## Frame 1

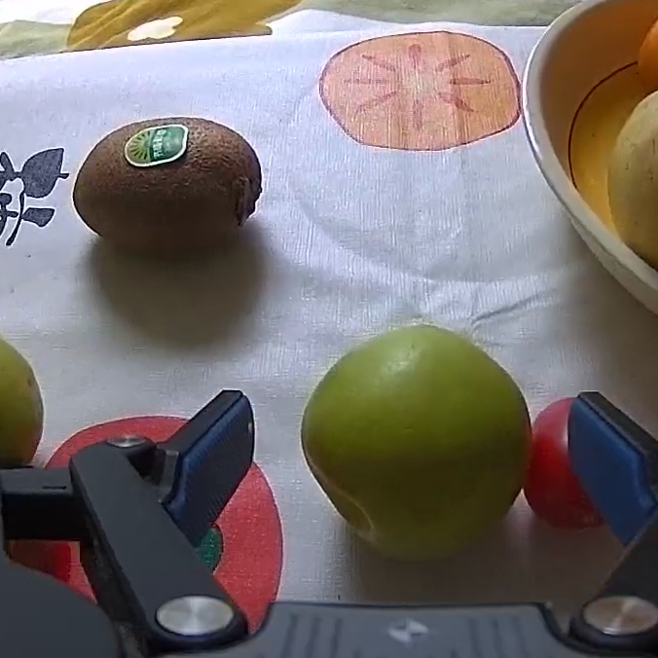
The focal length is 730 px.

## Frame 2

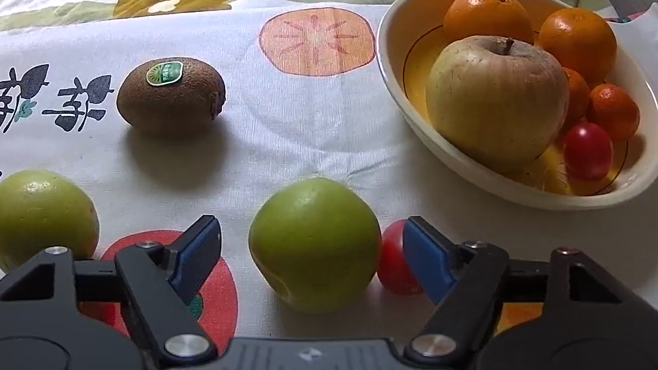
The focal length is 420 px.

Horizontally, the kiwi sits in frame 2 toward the left.
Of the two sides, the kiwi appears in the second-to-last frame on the left.
